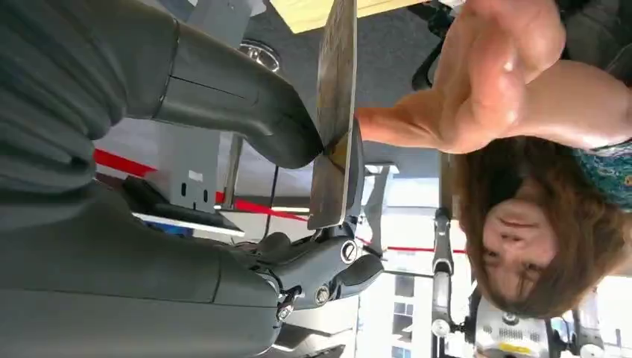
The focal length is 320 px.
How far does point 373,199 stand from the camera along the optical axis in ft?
11.595

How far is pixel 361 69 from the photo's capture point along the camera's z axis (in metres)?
1.880

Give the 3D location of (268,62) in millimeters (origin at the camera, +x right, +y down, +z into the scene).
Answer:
(-281, -704, 1903)

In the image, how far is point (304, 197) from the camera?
5757mm

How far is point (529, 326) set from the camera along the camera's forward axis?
140.6 cm

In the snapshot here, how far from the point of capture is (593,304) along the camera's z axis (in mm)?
1415

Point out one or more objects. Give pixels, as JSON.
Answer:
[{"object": "card", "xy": [334, 112]}]

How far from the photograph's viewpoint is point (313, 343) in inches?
201.65

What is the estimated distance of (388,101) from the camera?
2.232 m

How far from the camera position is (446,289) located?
1627 mm
